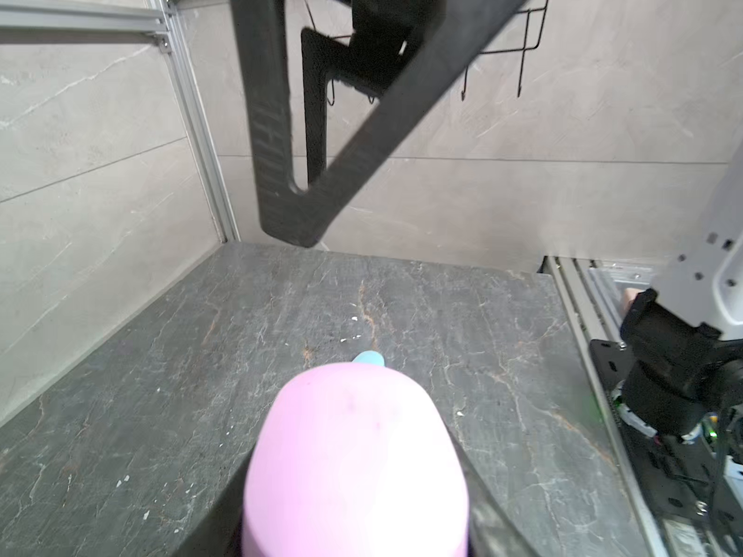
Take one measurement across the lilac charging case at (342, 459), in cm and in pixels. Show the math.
Physical size ≈ 4.2 cm
Edges: (251, 459), (457, 459)
Apparent size = 457 − 251 = 206 px
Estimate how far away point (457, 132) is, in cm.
55.6
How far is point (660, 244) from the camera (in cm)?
55.5
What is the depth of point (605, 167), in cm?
52.0
